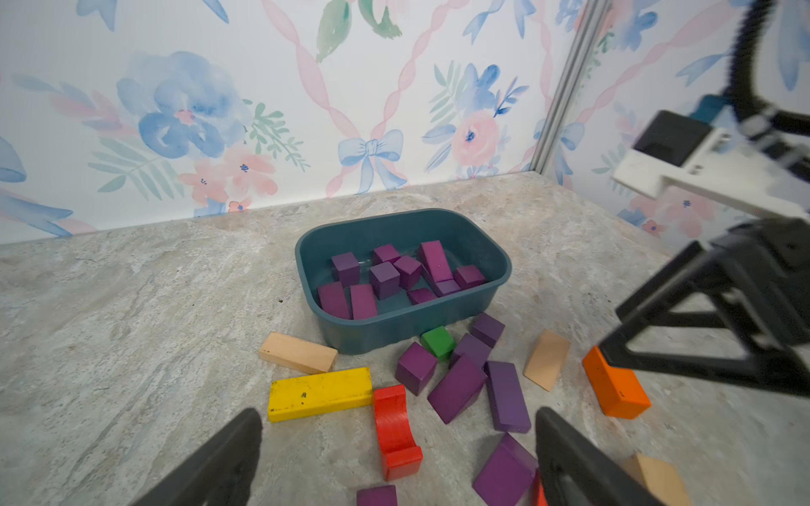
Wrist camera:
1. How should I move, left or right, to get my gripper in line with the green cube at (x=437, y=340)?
Right.
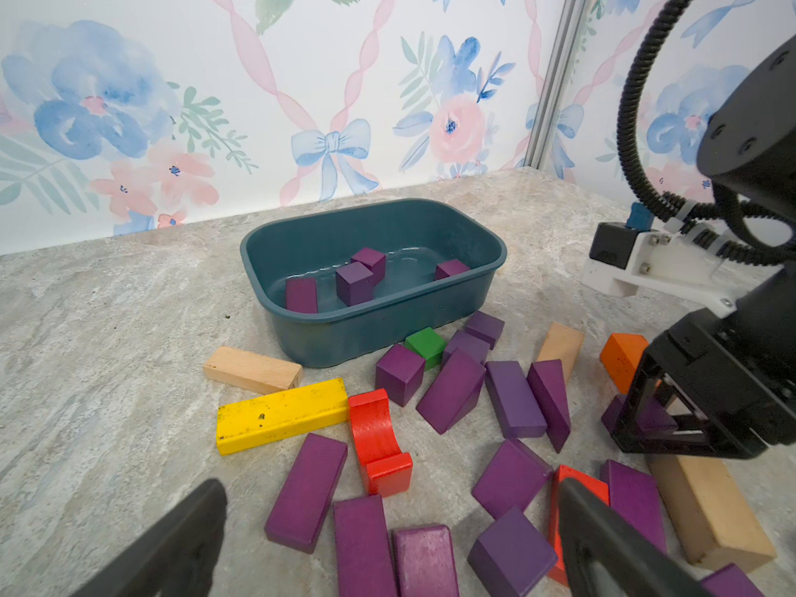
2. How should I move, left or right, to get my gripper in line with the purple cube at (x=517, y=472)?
Right.
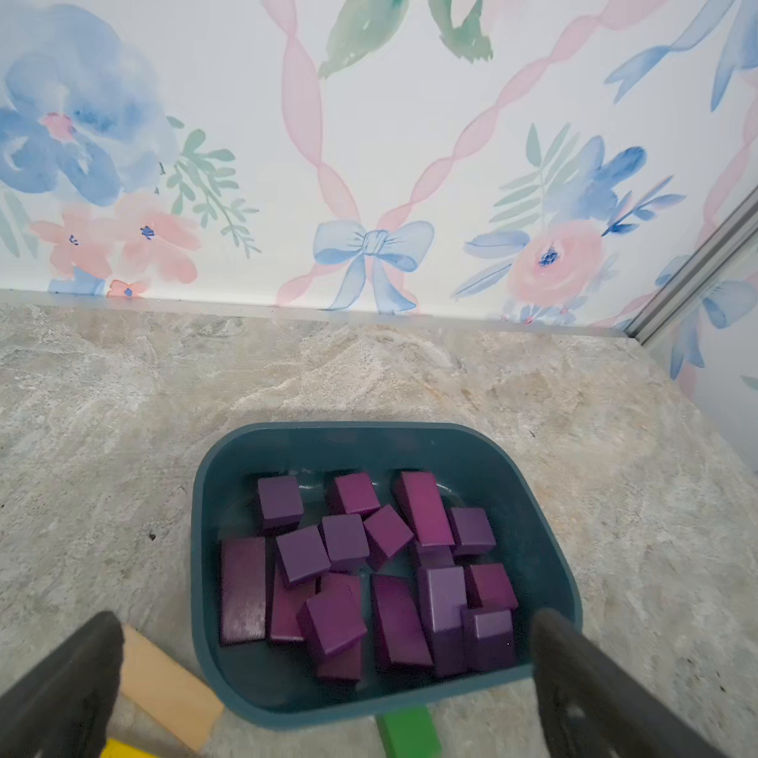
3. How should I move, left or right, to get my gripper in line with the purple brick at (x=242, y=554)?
Left.
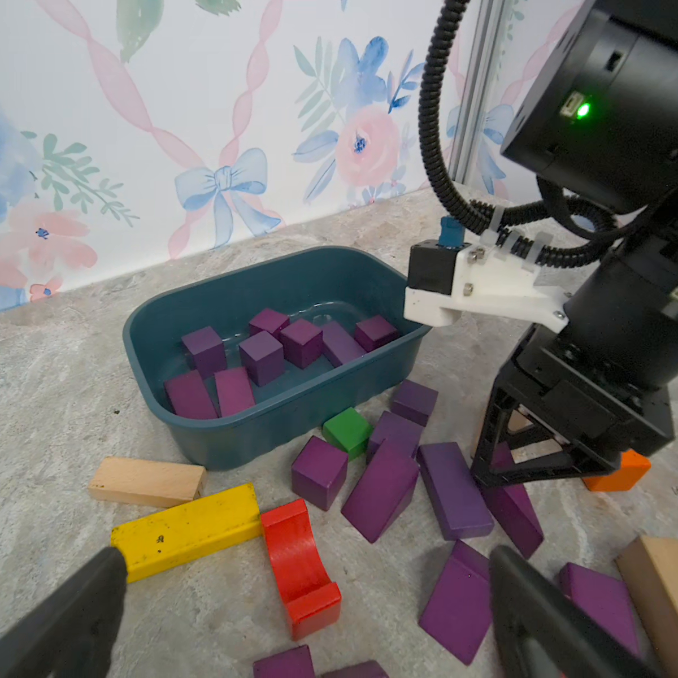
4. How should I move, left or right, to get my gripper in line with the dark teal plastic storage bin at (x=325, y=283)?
Right.
